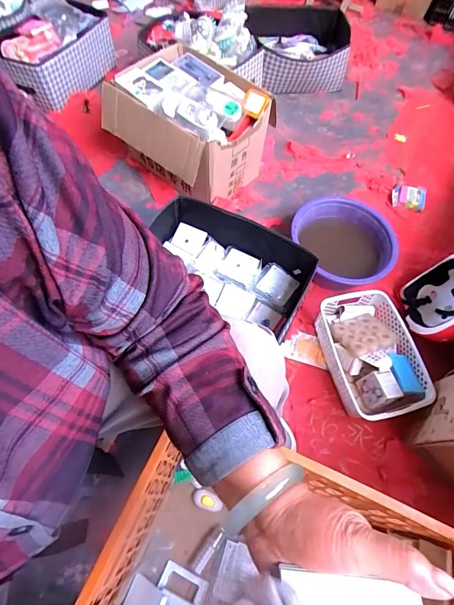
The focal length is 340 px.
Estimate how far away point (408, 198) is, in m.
1.131
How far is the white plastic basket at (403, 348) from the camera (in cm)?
83.2
